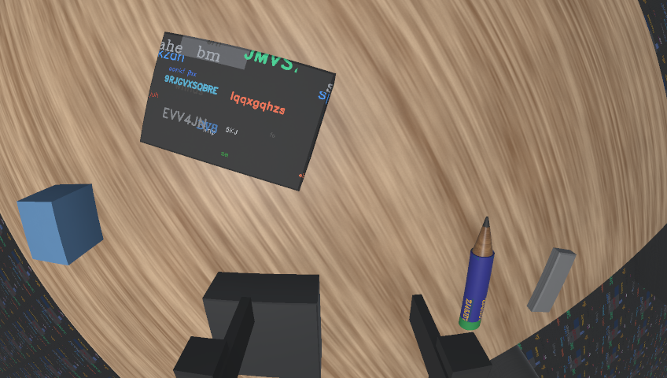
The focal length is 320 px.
Operator: From where this photo was taken, how far away is the box at (275, 319)? Answer in a sentence.
Robot: Relative to the camera, the box at (275, 319) sits at a depth of 186 millimeters.
Operator: From where this photo was taken, how far away is the marker at (477, 279)? Answer in a sentence.
Robot: Relative to the camera, the marker at (477, 279) sits at a depth of 202 millimeters.
Operator: From where this photo was taken, how far away is the block at (551, 279)? Answer in a sentence.
Robot: Relative to the camera, the block at (551, 279) sits at a depth of 211 millimeters.
